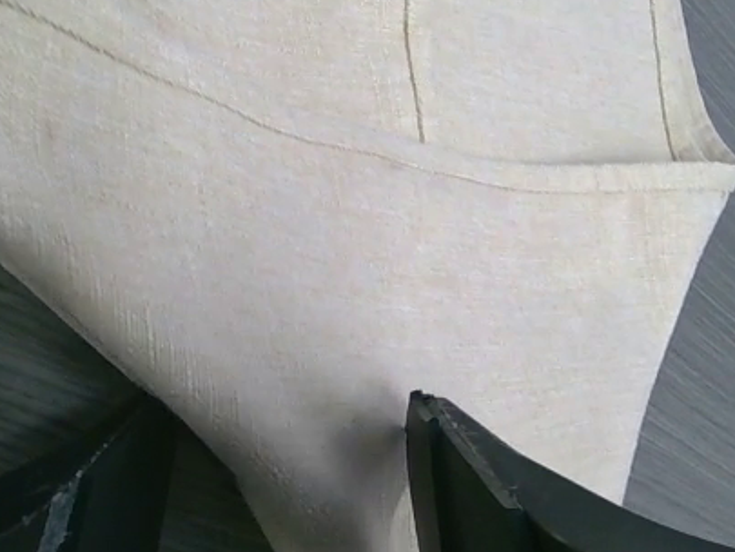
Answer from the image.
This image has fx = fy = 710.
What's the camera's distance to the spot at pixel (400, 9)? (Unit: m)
0.218 metres
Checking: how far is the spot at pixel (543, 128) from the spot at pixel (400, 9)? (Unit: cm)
6.7 centimetres
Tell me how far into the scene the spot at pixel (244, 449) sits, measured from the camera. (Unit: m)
0.147 metres
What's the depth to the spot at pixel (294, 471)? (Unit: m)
0.154 metres
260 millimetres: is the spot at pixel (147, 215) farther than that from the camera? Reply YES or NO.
NO
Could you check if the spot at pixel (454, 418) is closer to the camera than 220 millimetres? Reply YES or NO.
YES
